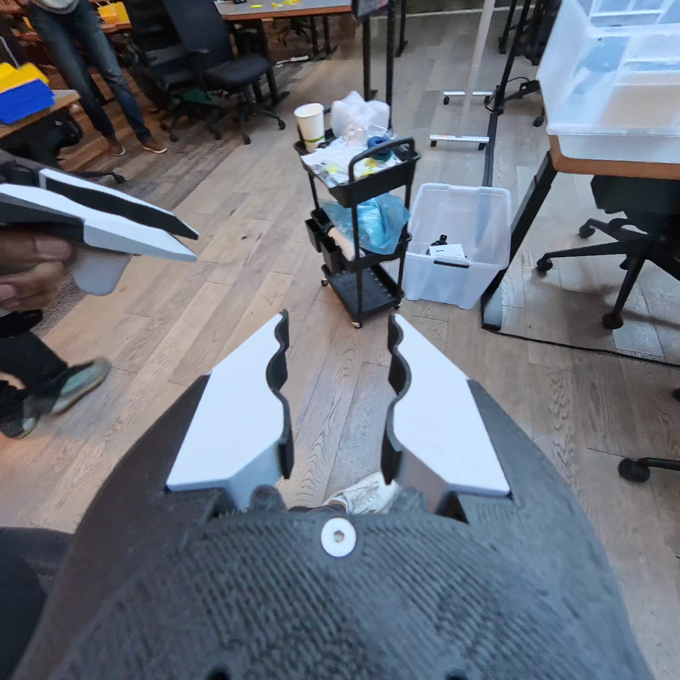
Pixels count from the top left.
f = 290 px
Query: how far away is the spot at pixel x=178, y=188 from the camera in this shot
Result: I'd say 230 centimeters.
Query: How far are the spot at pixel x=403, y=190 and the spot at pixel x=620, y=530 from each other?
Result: 202 centimeters
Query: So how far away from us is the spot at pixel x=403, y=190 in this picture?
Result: That's 200 centimeters.
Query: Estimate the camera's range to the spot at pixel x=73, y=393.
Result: 127 centimeters or so.
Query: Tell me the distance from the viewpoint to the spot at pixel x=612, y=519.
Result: Its depth is about 88 centimeters.
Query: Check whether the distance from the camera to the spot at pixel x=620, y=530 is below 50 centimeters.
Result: no
